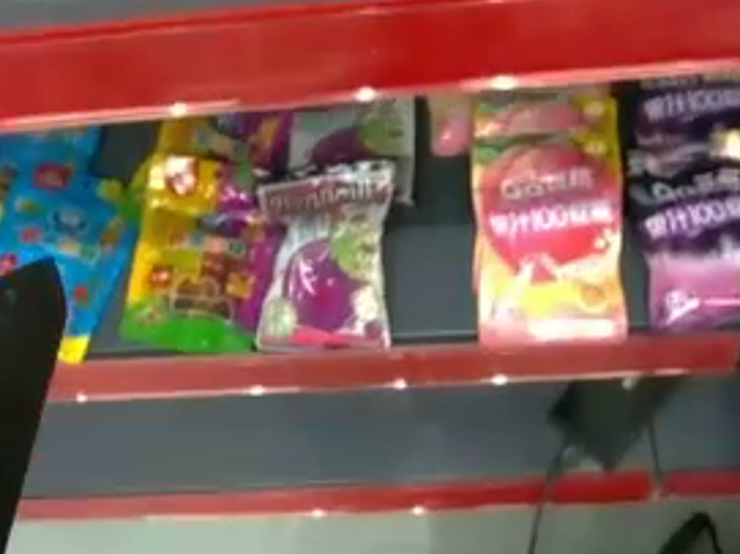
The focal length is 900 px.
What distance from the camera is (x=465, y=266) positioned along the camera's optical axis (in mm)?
703

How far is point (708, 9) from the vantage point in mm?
310

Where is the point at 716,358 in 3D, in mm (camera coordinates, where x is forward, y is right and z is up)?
(682, 264, -64)

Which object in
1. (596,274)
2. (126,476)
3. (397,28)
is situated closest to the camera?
(397,28)

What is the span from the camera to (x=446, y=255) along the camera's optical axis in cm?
70.7

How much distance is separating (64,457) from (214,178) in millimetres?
505

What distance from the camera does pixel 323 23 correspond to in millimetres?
316

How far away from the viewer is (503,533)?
3.475 ft

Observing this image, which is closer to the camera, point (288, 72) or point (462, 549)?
point (288, 72)

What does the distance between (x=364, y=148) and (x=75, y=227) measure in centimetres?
24.3

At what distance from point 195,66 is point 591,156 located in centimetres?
42.0

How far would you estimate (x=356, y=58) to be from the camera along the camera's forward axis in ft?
1.07

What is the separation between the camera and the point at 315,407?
1042 millimetres

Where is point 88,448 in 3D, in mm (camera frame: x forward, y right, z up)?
(1057, -339, -210)

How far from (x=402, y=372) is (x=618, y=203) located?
0.21 metres

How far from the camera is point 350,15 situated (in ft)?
1.03

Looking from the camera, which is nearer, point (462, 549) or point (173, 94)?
point (173, 94)

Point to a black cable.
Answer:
[533, 541]
